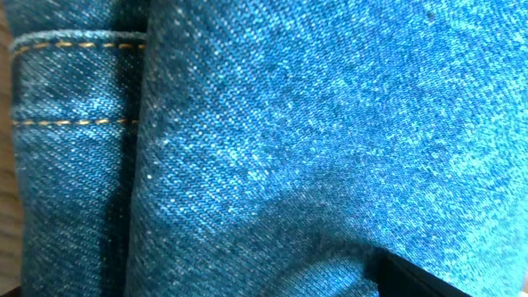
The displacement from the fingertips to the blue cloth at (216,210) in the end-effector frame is 0.6 centimetres to the left, 3.1 centimetres up and 1.4 centimetres back.
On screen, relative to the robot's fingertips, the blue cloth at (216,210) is higher.
